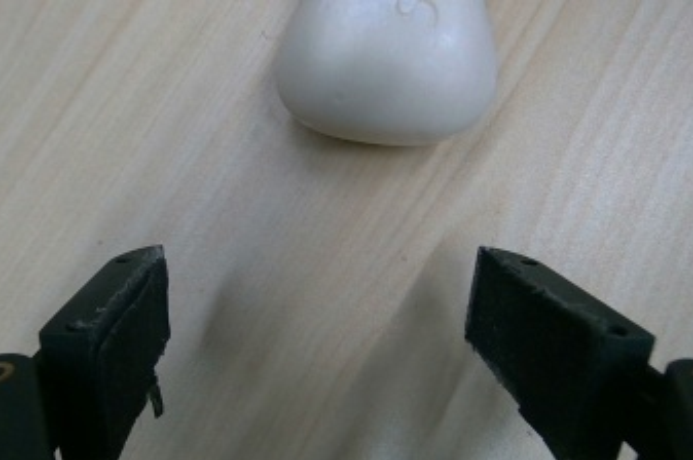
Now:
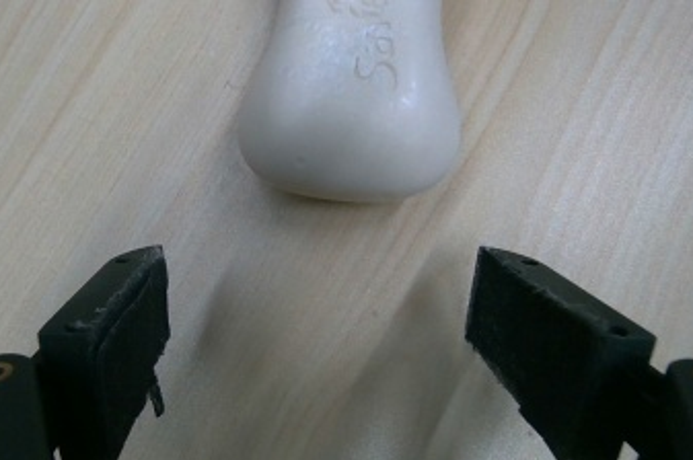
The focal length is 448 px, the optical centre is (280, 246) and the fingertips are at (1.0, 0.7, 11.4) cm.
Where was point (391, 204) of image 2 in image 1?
[425, 149]
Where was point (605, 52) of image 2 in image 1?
[644, 6]
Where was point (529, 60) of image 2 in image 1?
[565, 14]
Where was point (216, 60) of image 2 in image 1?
[252, 11]
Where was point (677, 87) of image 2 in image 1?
out of view
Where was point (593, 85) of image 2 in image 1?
[630, 38]
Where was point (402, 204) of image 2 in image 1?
[435, 150]
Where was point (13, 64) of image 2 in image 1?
[51, 13]
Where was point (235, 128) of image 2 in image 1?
[270, 76]
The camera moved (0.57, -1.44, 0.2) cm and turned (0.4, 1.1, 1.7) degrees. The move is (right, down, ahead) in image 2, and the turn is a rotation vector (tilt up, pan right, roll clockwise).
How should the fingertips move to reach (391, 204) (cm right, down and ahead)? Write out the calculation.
Same point in image 1: (425, 149)
Lens distortion: small
With the camera's turn undone = (425, 149) rotated by (-0.4, -1.1, -1.7) degrees = (412, 149)
Shift in y = 149 − 204 = -55 px
Pixels from centre = 149 − 246 = -97 px
Depth = (focal length × move down − pixels from centre × move ahead) / shift = (448 × (-1.44) − (-97) × 0.2) / (-55) = (-645.12 − (-19.4)) / (-55) = -625.72 / (-55) = 11.4 cm
Right of the camera = (x − centre x) × depth / focal length = (391 − 280) × 11.4 / 448 = 2.8 cm
Down from the camera = (y − centre y) × depth / focal length = (204 − 246) × 11.4 / 448 = -1.1 cm
From the fingertips = (right, down, depth) − fingertips = (2.8, -1.1, 11.4) − (1.0, 0.7, 11.4) = (1.8, -1.8, 0.0) cm
Between the fingers? maybe
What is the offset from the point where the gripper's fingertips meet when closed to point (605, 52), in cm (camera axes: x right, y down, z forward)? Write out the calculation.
Same point in image 1: (644, 6)
Lens distortion: small
With the camera's turn undone = (644, 6) rotated by (-0.4, -1.1, -1.7) degrees = (622, 3)
Shift in y = 3 − 52 = -49 px
Pixels from centre = 3 − 246 = -243 px
Depth = (focal length × move down − pixels from centre × move ahead) / shift = (448 × (-1.44) − (-243) × 0.2) / (-49) = (-645.12 − (-48.6)) / (-49) = -596.52 / (-49) = 12.2 cm
Right of the camera ≈ 9.0 cm
Down from the camera ≈ -5.4 cm
From the fingertips = (right, down, depth) − fingertips = (9.0, -5.4, 12.2) − (1.0, 0.7, 11.4) = (8.0, -6.1, 0.8) cm
Between the fingers? no
